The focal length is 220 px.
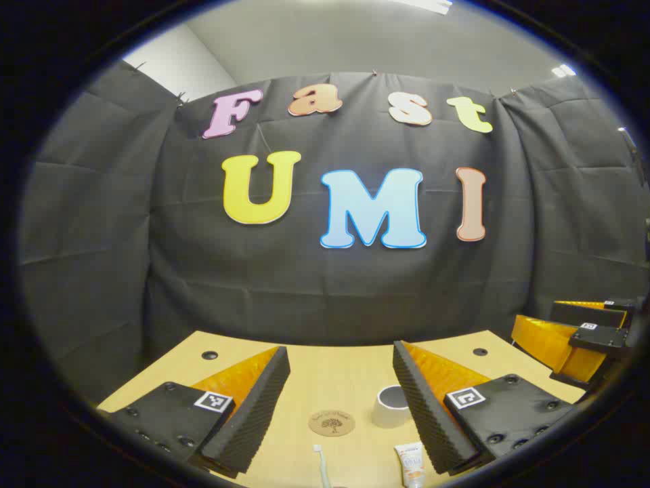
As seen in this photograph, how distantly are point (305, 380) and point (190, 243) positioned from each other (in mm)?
709

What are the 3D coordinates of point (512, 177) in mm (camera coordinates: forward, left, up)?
(546, -690, 294)

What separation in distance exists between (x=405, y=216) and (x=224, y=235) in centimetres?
65.3

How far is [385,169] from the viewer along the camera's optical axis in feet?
2.266

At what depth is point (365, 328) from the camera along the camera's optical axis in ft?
2.309

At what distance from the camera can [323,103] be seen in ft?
2.262

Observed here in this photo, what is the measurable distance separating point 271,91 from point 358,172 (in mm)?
623

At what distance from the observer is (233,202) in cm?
73.8

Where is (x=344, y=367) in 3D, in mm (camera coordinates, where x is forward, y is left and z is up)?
(521, -50, -396)

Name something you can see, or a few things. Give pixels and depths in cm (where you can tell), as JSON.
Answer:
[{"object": "white cup", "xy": [392, 407]}, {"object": "pale wooden desktop", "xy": [339, 370], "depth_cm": 50.8}, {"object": "white toothpaste tube", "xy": [410, 463]}, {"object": "white toothbrush", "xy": [325, 477]}, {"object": "round brown coaster", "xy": [332, 423]}]

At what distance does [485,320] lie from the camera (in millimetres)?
603

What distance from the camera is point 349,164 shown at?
70.0cm

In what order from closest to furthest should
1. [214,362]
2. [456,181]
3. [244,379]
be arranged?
[244,379] → [214,362] → [456,181]

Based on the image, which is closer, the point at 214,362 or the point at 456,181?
the point at 214,362

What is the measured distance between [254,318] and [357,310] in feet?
1.259

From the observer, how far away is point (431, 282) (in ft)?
2.264

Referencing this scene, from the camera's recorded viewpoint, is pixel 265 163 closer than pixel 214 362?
No

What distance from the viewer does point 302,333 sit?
0.722 meters
